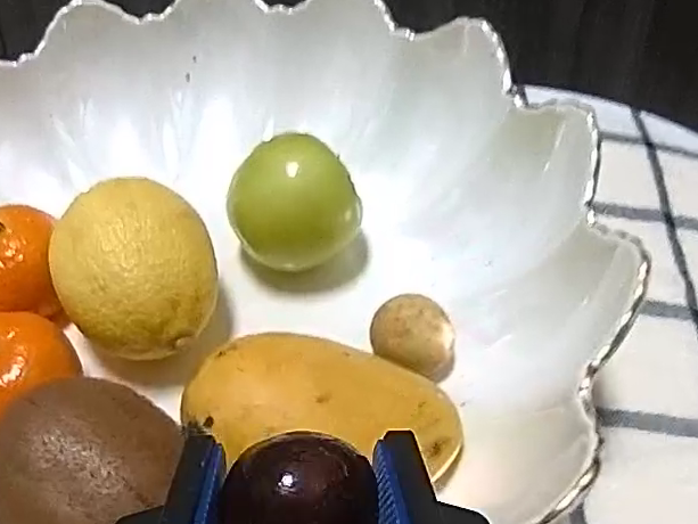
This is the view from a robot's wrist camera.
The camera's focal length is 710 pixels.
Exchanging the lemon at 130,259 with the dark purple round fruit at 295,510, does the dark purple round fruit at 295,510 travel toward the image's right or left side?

Left

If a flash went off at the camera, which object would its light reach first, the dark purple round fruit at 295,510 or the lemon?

The dark purple round fruit

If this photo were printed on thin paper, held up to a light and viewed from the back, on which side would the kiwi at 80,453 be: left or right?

Right

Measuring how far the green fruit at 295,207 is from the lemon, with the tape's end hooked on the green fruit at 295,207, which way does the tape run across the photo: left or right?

Left

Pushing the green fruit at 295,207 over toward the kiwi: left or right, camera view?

Left

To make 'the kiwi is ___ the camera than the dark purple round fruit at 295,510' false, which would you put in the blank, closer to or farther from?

Closer to

